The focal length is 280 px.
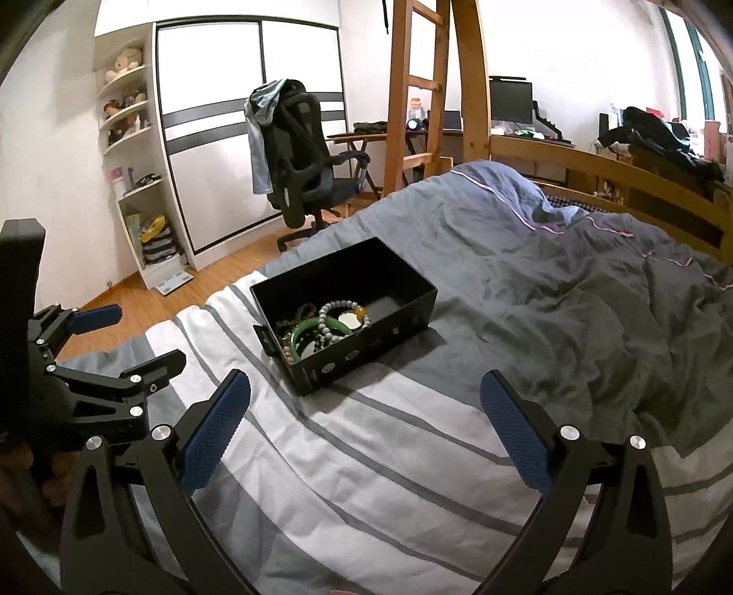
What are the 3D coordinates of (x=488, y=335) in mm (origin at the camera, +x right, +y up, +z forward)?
(141, -46, 305)

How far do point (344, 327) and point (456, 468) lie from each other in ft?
0.650

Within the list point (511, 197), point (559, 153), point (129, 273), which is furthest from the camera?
point (129, 273)

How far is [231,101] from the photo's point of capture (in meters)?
1.555

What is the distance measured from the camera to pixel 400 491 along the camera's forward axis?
0.599 ft

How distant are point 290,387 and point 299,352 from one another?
51 millimetres

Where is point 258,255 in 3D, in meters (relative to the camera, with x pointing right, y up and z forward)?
(-0.766, 0.284, 1.879)

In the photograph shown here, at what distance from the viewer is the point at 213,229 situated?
1855mm

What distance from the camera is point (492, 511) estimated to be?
0.152 metres

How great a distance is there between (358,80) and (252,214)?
1646 mm

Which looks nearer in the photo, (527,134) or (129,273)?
(527,134)

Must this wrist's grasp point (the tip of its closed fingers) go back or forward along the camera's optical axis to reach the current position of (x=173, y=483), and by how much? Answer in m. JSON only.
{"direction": "back", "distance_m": 0.084}

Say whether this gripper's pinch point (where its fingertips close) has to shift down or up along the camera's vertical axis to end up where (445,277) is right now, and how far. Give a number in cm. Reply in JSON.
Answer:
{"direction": "up", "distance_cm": 6.3}

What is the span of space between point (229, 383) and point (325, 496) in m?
0.158

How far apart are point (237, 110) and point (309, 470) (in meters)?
2.287

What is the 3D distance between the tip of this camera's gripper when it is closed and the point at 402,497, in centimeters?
13.2

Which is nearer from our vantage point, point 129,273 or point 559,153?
point 559,153

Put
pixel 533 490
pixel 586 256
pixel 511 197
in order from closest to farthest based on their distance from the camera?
1. pixel 533 490
2. pixel 586 256
3. pixel 511 197

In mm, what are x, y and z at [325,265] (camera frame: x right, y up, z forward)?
(-50, 37, 340)

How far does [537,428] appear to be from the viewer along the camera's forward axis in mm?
67

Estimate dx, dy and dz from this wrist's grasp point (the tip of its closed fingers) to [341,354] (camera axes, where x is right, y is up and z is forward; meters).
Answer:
(-0.026, -0.020, 0.138)

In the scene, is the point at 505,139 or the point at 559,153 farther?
the point at 505,139

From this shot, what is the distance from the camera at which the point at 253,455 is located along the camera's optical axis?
201 millimetres

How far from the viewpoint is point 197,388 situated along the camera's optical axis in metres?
0.226

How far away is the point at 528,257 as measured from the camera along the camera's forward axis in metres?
0.426

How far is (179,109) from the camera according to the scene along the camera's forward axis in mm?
1288

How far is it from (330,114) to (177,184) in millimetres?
1579
